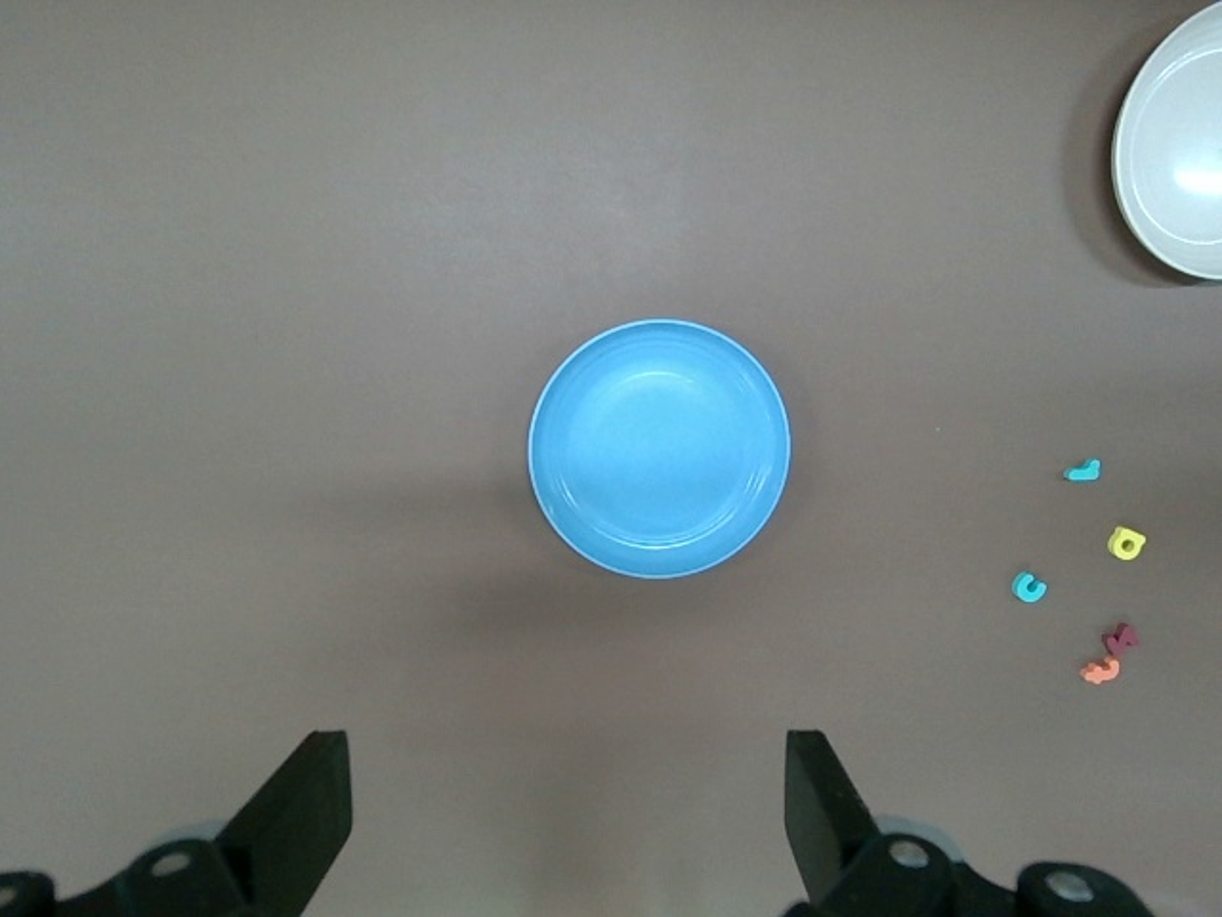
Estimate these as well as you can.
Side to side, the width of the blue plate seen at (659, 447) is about 19.8 centimetres.
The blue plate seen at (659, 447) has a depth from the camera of 57.5 centimetres.
